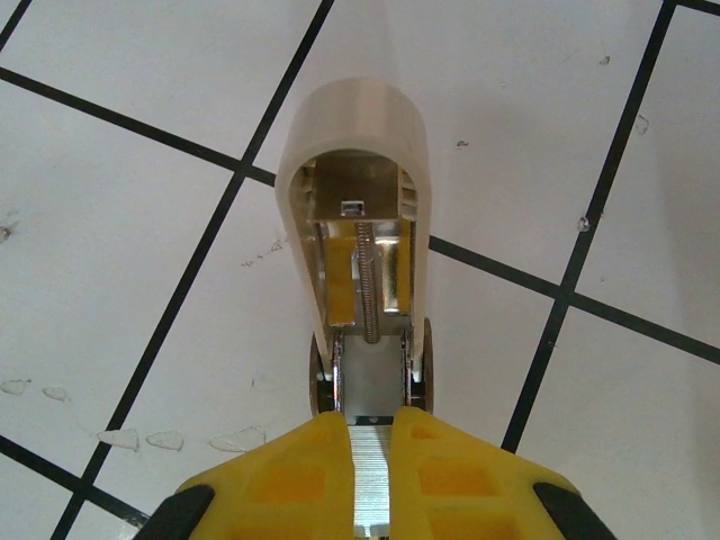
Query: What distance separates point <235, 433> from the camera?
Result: It's about 120 mm away.
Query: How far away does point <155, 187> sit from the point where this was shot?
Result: Estimated at 136 mm.
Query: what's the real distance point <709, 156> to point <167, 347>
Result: Just about 163 mm.
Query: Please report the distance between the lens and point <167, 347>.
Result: Close to 126 mm.
